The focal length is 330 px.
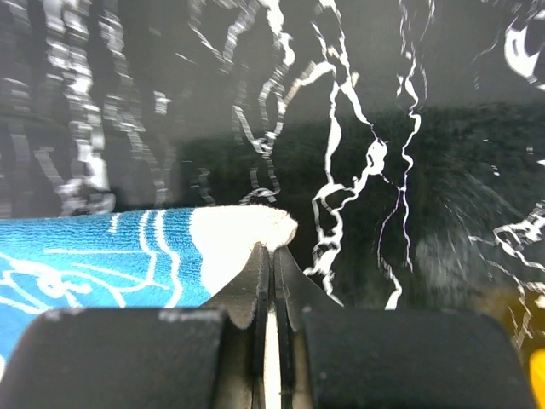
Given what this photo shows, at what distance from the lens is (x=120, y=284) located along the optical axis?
0.651 ft

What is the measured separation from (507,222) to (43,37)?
374 mm

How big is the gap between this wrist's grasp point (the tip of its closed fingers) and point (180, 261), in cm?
5.3

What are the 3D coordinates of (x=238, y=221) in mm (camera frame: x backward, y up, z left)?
(-149, -6, 16)

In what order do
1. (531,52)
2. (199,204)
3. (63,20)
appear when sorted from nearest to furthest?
(531,52) < (199,204) < (63,20)

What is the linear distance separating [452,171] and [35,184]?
33.7 centimetres

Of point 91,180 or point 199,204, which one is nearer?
point 199,204

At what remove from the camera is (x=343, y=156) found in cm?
20.7

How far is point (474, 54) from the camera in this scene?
7.08 inches

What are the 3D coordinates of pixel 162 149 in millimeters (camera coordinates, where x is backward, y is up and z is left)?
(-251, 44, 86)

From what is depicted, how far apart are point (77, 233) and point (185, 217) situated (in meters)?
0.073

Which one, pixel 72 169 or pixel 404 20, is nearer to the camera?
pixel 404 20

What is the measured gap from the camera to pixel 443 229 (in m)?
0.191

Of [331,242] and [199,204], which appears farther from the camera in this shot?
[199,204]

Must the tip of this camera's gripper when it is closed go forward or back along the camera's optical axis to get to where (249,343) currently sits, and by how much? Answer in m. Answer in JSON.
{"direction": "back", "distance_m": 0.104}

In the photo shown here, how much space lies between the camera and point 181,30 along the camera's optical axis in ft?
0.781

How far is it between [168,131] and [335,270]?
157mm

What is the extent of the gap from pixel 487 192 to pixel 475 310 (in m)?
0.068

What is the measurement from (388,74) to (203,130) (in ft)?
0.418

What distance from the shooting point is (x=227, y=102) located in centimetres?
23.0

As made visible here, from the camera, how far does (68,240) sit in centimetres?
18.7

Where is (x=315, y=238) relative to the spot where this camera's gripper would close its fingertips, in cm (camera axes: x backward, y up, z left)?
(-6.7, 0.0, -2.7)

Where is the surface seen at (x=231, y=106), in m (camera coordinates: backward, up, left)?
(-0.229, 0.070, 0.031)

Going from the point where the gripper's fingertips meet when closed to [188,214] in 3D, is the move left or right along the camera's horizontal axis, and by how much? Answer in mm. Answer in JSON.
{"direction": "left", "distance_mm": 40}

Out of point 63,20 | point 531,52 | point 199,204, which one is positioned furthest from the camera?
point 63,20

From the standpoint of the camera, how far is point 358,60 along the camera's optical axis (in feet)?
0.656
